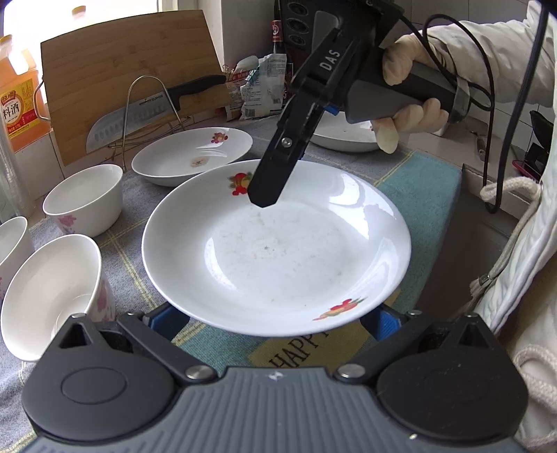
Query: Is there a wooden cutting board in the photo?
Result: Yes, at the back left.
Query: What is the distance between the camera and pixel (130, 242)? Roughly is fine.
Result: 246 millimetres
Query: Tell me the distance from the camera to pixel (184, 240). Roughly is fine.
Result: 173 millimetres
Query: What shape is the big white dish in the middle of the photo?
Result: It is round, though it looks oval from this angle.
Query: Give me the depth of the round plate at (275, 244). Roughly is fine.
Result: 184 millimetres
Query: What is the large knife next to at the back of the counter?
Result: The wooden cutting board.
